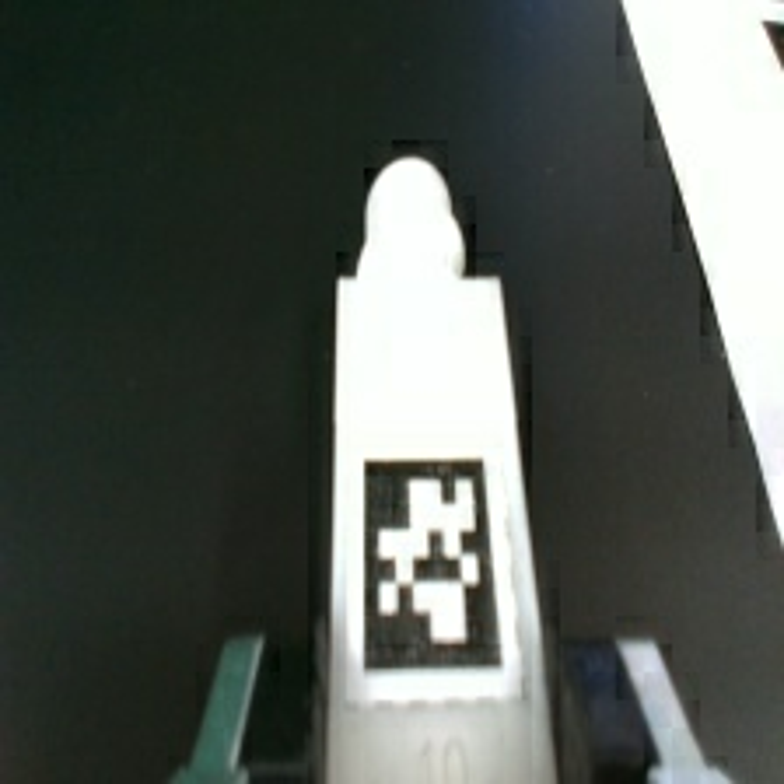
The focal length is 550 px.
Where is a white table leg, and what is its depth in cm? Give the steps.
Pixel: (428, 456)
Edge pixels: (334, 470), (519, 470)
Span in the image = 519 - 334 = 185 px
Physical span ≈ 3.0 cm
Depth = focal length × physical span / span in the image = 550 × 3.0 / 185 = 8.9 cm
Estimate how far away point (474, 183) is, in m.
0.161
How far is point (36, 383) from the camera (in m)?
0.126
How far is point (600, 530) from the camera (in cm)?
12.3
